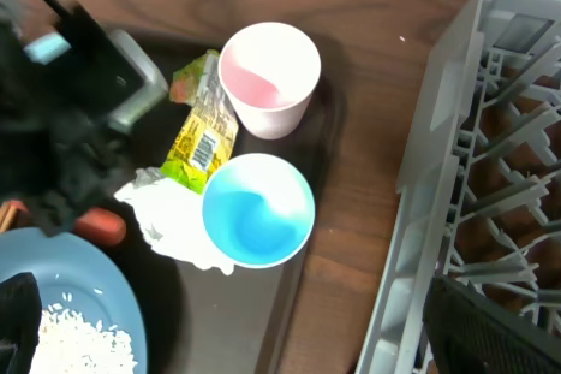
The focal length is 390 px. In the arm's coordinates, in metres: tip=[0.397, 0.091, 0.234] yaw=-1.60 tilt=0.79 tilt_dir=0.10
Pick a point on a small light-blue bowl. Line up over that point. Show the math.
Small light-blue bowl: at (258, 207)
Where the gripper would land: (274, 309)
Gap right in the picture ≈ -0.010 m
Gap up in the picture ≈ 0.082 m
Picture right, in the arm's axes = (cos(yaw), sin(yaw)) = (cos(-1.60), sin(-1.60)) = (-0.029, -1.000)
Picture up, in the arm's axes = (-sin(yaw), cos(yaw)) = (1.000, -0.029)
Move = gap right × picture right + gap up × picture up = -0.010 × (-0.029, -1.000) + 0.082 × (1.000, -0.029) = (0.082, 0.008) m
New position = tip + move = (0.397, 0.091) + (0.082, 0.008) = (0.479, 0.099) m
Distance to move = √(0.082² + 0.008²) = 0.082 m
Lined up already (within 0.02 m)? 0.082 ≥ 0.02, so no
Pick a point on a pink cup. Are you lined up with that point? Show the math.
Pink cup: at (269, 65)
Where the gripper would land: (274, 309)
Gap right in the picture ≈ 0.002 m
Gap up in the picture ≈ 0.191 m
Picture right, in the arm's axes = (cos(yaw), sin(yaw)) = (cos(-1.60), sin(-1.60)) = (-0.029, -1.000)
Picture up, in the arm's axes = (-sin(yaw), cos(yaw)) = (1.000, -0.029)
Move = gap right × picture right + gap up × picture up = 0.002 × (-0.029, -1.000) + 0.191 × (1.000, -0.029) = (0.191, -0.008) m
New position = tip + move = (0.397, 0.091) + (0.191, -0.008) = (0.588, 0.083) m
Distance to move = √(0.191² + (-0.008)²) = 0.191 m
Lined up (within 0.02 m)? 0.191 ≥ 0.02, so no
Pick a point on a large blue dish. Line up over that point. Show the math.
Large blue dish: at (71, 269)
Where the gripper would land: (274, 309)
Gap right in the picture ≈ -0.171 m
Gap up in the picture ≈ 0.030 m
Picture right, in the arm's axes = (cos(yaw), sin(yaw)) = (cos(-1.60), sin(-1.60)) = (-0.029, -1.000)
Picture up, in the arm's axes = (-sin(yaw), cos(yaw)) = (1.000, -0.029)
Move = gap right × picture right + gap up × picture up = -0.171 × (-0.029, -1.000) + 0.030 × (1.000, -0.029) = (0.035, 0.170) m
New position = tip + move = (0.397, 0.091) + (0.035, 0.170) = (0.432, 0.261) m
Distance to move = √(0.035² + 0.170²) = 0.174 m
Lined up already (within 0.02 m)? 0.174 ≥ 0.02, so no
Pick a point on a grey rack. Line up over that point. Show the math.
Grey rack: at (547, 59)
Where the gripper would land: (274, 309)
Gap right in the picture ≈ 0.201 m
Gap up in the picture ≈ 0.168 m
Picture right, in the arm's axes = (cos(yaw), sin(yaw)) = (cos(-1.60), sin(-1.60)) = (-0.029, -1.000)
Picture up, in the arm's axes = (-sin(yaw), cos(yaw)) = (1.000, -0.029)
Move = gap right × picture right + gap up × picture up = 0.201 × (-0.029, -1.000) + 0.168 × (1.000, -0.029) = (0.162, -0.206) m
New position = tip + move = (0.397, 0.091) + (0.162, -0.206) = (0.559, -0.115) m
Distance to move = √(0.162² + (-0.206)²) = 0.262 m
Lined up already (within 0.02 m)? 0.262 ≥ 0.02, so no
